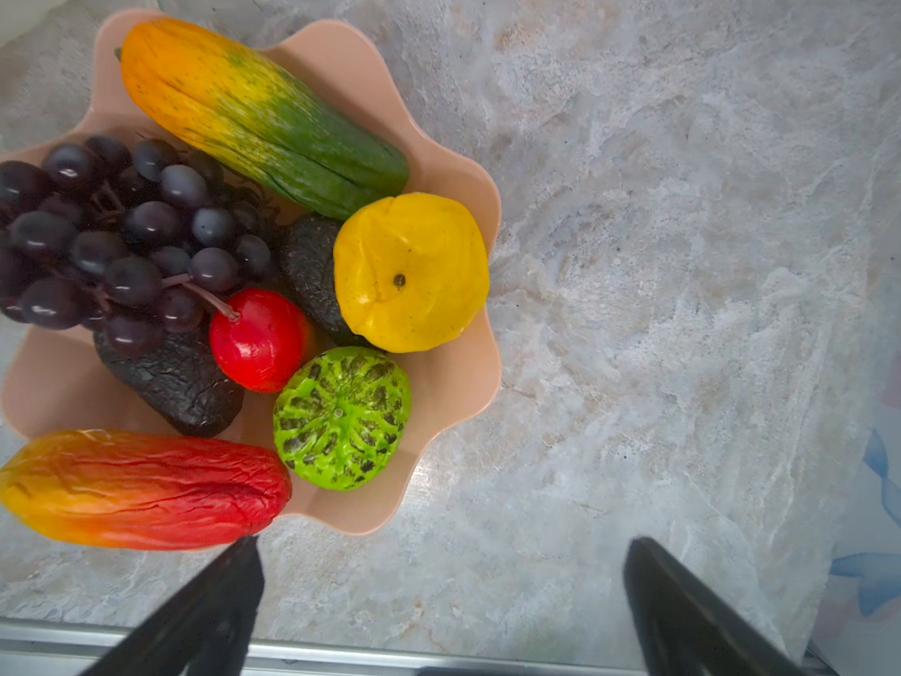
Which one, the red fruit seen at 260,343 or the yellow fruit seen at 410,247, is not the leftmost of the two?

the yellow fruit

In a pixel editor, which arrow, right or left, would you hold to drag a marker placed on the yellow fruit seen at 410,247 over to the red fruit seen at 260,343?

left

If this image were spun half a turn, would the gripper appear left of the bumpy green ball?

yes

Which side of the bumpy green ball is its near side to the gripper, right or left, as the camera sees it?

right

